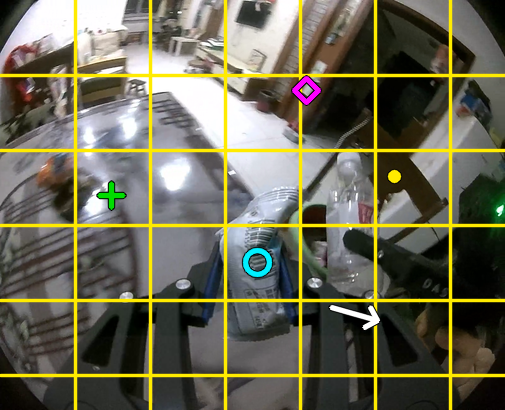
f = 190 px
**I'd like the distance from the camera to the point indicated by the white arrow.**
roughly 4.8 centimeters

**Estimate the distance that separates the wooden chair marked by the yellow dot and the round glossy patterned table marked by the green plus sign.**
roughly 75.1 centimeters

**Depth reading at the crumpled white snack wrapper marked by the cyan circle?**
roughly 9.4 centimeters

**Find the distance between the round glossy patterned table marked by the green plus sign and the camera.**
roughly 28.1 centimeters

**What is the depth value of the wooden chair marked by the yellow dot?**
roughly 50.0 centimeters

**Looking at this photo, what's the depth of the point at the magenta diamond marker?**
roughly 206.9 centimeters

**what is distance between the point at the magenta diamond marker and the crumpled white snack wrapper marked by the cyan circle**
roughly 248.7 centimeters

